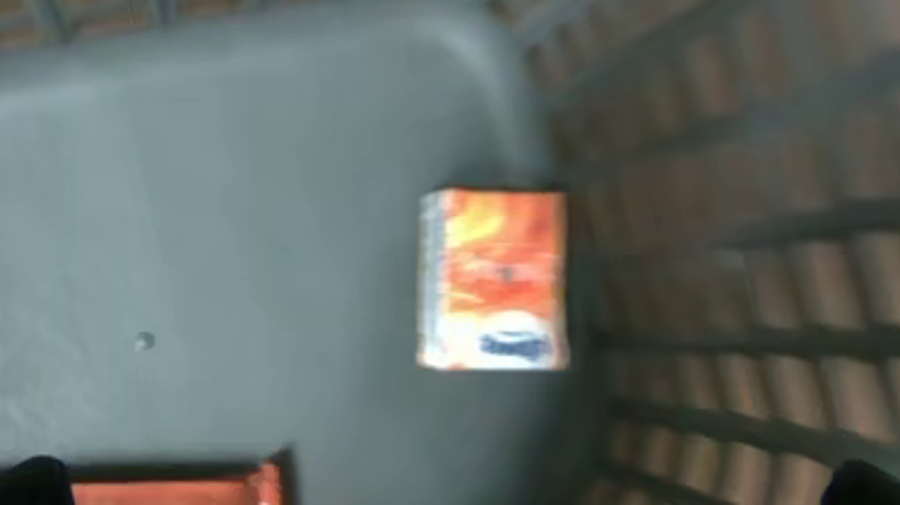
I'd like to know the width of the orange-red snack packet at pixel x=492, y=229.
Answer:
5.6 cm
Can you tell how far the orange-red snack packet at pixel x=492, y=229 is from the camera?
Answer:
31.0 cm
